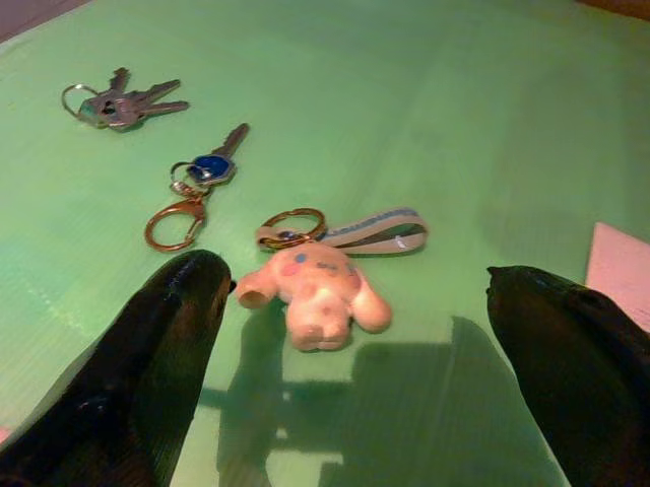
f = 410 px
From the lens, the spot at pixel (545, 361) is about 0.081 metres away.
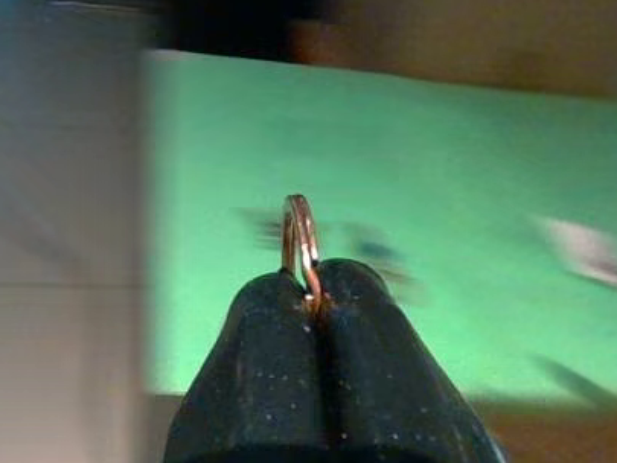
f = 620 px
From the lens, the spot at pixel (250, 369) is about 0.066 metres away.
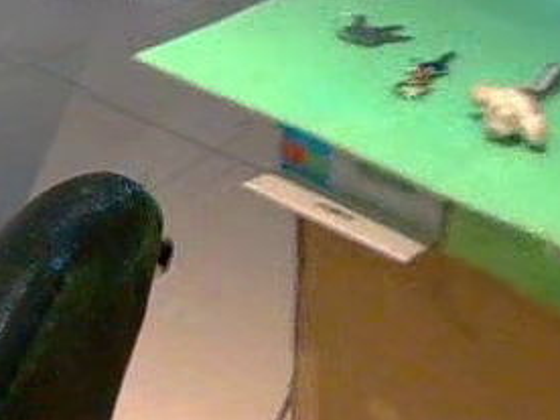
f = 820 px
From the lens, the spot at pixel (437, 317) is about 0.514 metres away.
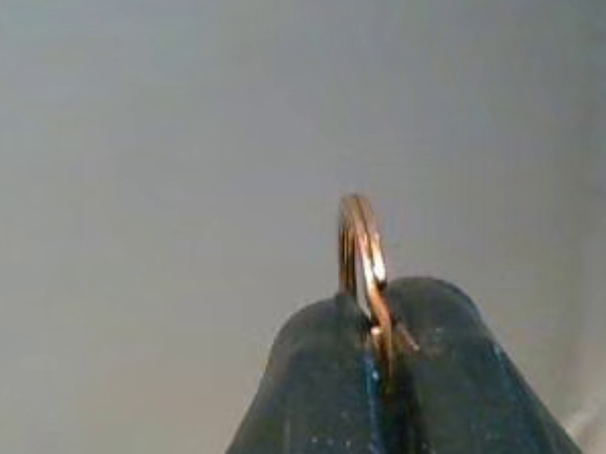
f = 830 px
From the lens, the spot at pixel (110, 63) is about 0.319 metres away.
